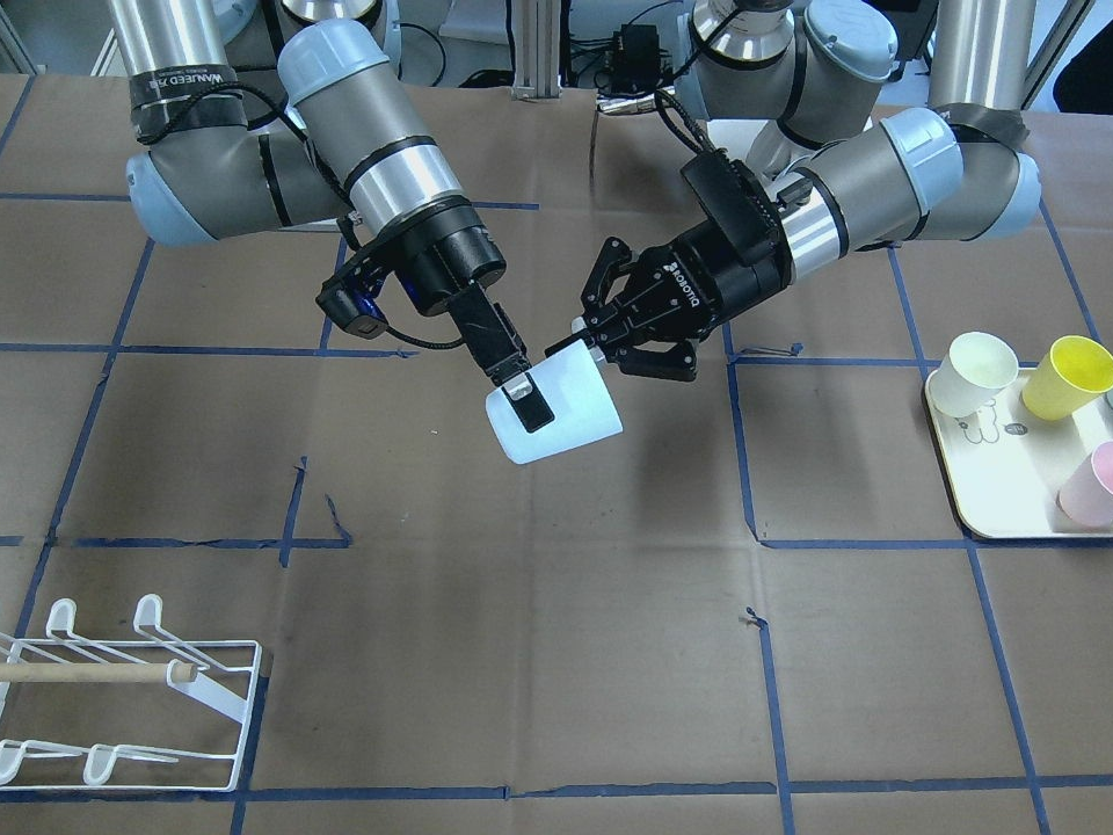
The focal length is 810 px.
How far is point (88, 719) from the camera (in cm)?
74.6
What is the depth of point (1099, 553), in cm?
87.6
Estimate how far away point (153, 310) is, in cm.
98.1
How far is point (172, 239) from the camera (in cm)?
65.5
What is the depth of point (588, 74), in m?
2.24
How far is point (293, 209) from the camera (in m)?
0.66
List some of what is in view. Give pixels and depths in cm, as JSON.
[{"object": "white wire cup rack", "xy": [27, 765], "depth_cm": 71.6}]
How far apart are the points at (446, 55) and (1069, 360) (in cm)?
190.8
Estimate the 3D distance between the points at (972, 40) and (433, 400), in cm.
63.7
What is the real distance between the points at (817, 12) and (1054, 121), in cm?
53.0
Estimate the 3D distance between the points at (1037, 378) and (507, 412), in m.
0.68
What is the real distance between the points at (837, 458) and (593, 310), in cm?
43.8
